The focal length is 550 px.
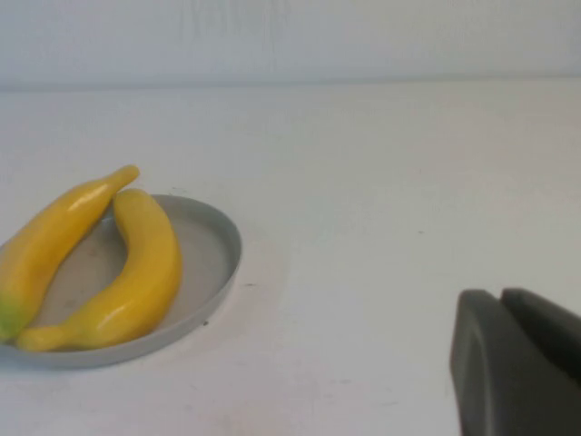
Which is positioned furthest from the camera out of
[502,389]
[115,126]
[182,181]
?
[115,126]

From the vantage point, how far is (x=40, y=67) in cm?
76.9

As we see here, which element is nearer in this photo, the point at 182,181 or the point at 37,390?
the point at 37,390

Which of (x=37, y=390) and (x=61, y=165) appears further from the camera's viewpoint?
(x=61, y=165)

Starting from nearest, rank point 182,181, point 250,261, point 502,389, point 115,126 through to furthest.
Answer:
point 502,389, point 250,261, point 182,181, point 115,126

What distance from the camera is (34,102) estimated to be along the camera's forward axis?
798 millimetres

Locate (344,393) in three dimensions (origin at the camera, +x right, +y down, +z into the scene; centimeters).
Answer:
(3.4, 9.9, 33.5)

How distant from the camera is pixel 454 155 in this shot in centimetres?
61.1

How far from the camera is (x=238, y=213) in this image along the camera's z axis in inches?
20.51

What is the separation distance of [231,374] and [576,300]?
253 mm

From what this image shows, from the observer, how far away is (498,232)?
0.478 meters

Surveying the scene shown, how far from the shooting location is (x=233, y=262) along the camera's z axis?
0.439m

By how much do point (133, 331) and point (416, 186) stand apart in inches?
12.51

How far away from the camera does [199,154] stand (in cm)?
63.6

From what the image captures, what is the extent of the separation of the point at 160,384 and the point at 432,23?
0.656 m

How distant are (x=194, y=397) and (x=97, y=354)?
6.9 centimetres

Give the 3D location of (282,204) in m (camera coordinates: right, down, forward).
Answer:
(-0.006, -0.024, 0.533)

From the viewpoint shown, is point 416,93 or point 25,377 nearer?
point 25,377

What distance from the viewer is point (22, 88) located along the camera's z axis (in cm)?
79.7

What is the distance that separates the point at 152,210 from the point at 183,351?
0.469 feet

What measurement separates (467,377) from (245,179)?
48.7 centimetres

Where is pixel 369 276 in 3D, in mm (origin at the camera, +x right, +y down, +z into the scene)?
(63, 37, 432)

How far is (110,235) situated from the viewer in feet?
1.622
